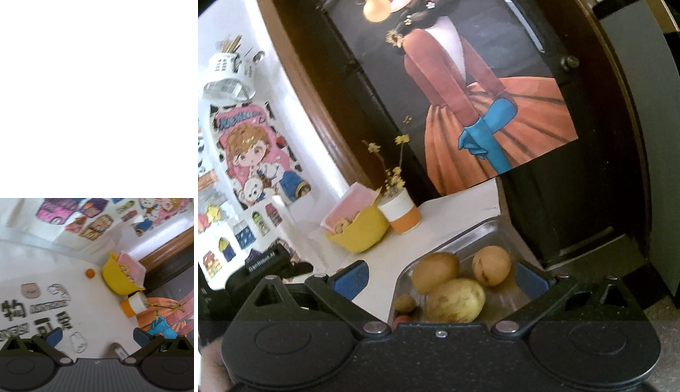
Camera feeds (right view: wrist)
Prompt: Quick one: depth of the dark door located at (574, 196)?
[A] 165.3 cm
[B] 706.7 cm
[C] 341.8 cm
[D] 80.0 cm
Response: D

Prompt: Find the difference in distance from the camera, point (521, 24) versus the metal tray located at (469, 235).
[A] 33.6 cm
[B] 10.5 cm
[C] 18.8 cm
Response: C

Prompt: Looking at this photo, what's the depth of point (286, 254)?
[A] 10.5 cm
[B] 32.8 cm
[C] 18.5 cm
[D] 58.2 cm
Response: C

